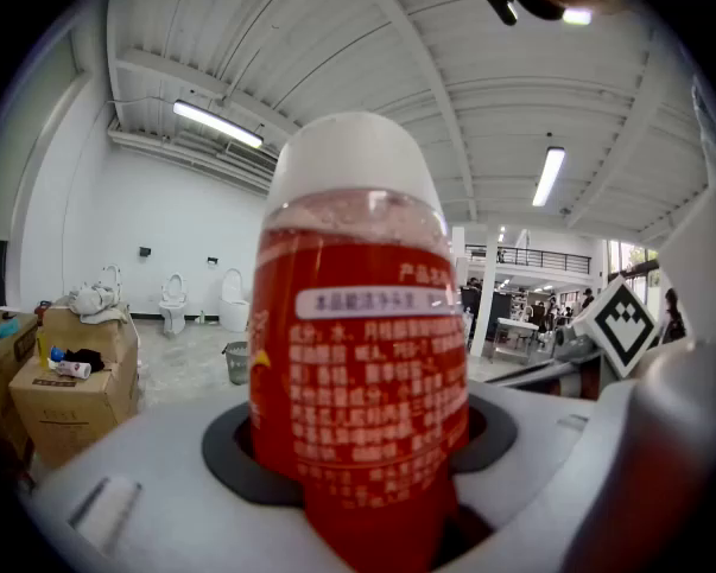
Operator: Checking: how far is the spot at pixel (214, 306) from my camera right now?
Robot: About 2.55 metres from the camera.
Operator: From this vantage point, how far off is the spot at pixel (474, 357)?
Robot: I'd say 2.79 metres.
Operator: depth of the spot at pixel (222, 364)
Robot: Close to 1.46 metres.
Operator: Does the spot at pixel (223, 336) appear closer to the camera than the spot at pixel (463, 222) in this picture? Reply YES or NO.
Robot: YES
Operator: Distance of the spot at pixel (483, 300) from camera < 1 metre? Reply YES or NO.
Robot: NO
